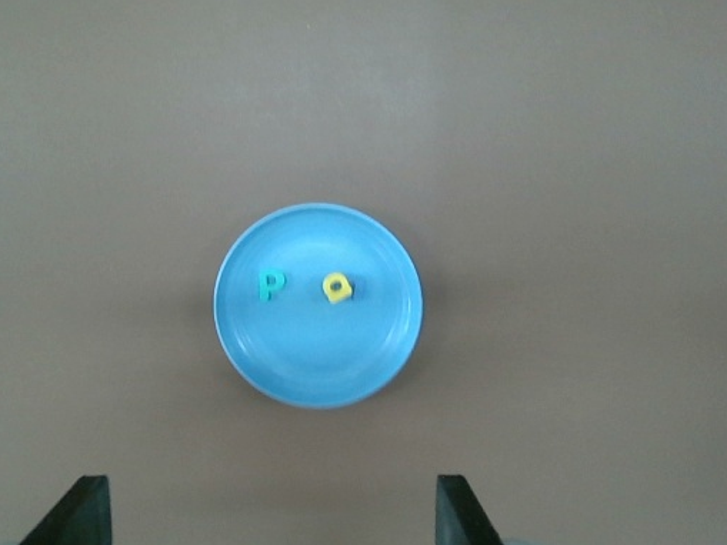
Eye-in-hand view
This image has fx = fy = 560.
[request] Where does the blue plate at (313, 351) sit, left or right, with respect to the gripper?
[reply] Should be right.
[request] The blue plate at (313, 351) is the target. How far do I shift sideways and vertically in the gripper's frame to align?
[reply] Move the gripper 0.5 inches to the right and 1.7 inches down.
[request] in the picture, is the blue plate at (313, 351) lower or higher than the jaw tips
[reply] The blue plate at (313, 351) is higher in the picture.
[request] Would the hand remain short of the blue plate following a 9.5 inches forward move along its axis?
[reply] yes
